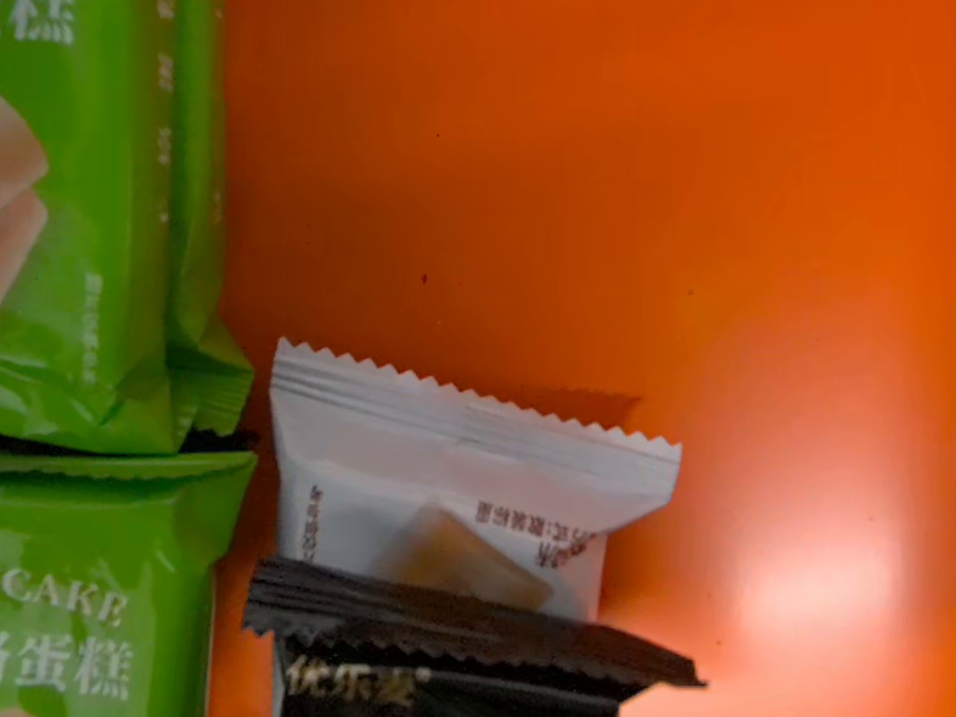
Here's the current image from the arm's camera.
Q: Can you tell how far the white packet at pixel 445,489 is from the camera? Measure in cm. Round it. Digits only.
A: 11
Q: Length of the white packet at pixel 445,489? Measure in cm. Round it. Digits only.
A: 5
